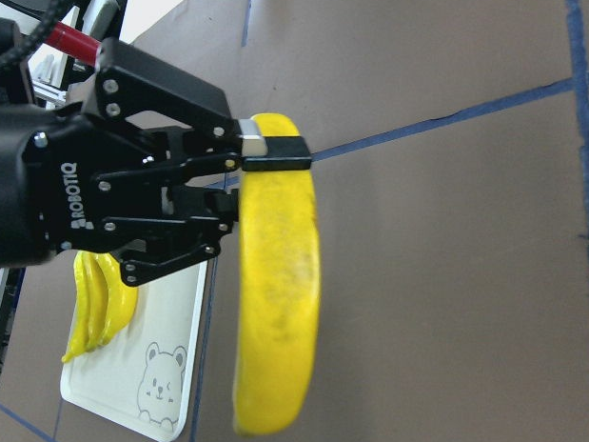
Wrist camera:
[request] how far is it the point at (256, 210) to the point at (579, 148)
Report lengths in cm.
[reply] 22.7
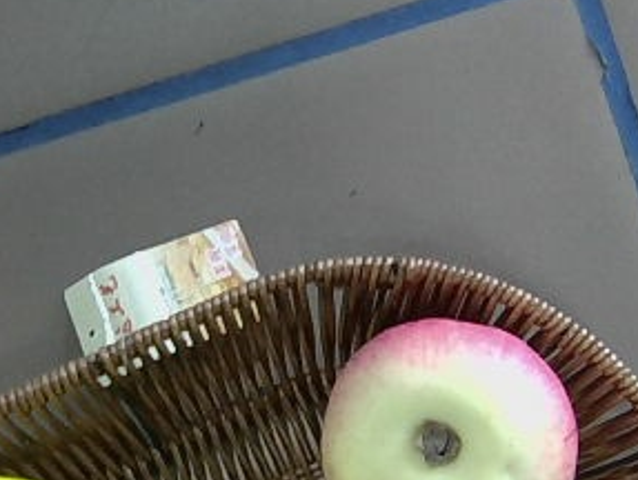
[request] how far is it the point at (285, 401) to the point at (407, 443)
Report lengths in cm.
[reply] 8.4
